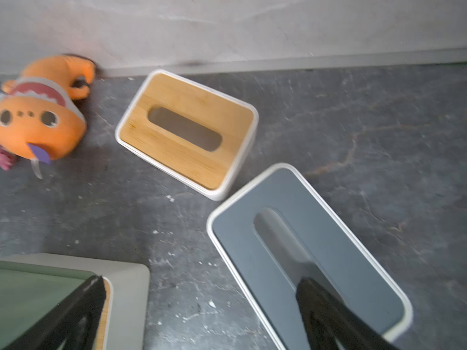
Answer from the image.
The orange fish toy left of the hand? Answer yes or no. Yes.
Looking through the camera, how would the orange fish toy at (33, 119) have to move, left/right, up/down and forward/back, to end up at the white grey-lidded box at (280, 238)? Right by 334 mm, then down by 140 mm, then back by 74 mm.
